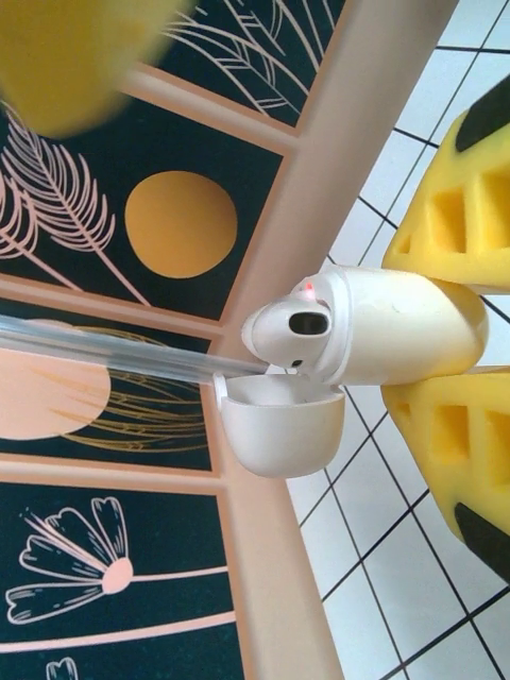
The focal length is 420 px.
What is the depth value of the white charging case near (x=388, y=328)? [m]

I'd estimate 0.065 meters.

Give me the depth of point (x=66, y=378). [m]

That's 0.692 meters.

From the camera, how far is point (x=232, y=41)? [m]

The depth is 0.547 meters.

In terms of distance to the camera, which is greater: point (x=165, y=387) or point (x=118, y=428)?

Point (x=165, y=387) is further.

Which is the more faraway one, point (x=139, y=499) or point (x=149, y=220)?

The more distant is point (x=149, y=220).

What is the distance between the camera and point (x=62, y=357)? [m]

Estimated at 0.728 meters.

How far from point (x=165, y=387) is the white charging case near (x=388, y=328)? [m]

Close to 0.733 meters.

